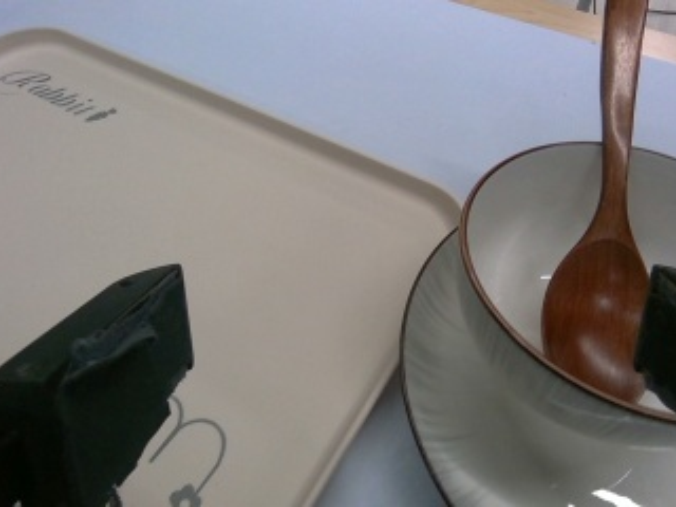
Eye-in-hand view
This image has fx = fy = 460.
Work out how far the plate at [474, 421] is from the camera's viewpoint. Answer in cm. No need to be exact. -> ~18 centimeters
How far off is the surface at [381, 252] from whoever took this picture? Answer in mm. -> ~237 millimeters
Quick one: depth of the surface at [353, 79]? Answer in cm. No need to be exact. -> ~34 centimeters
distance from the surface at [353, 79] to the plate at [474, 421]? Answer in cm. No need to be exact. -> ~26 centimeters
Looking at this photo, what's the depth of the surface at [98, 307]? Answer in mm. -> ~73 millimeters
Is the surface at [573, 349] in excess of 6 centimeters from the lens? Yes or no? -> yes
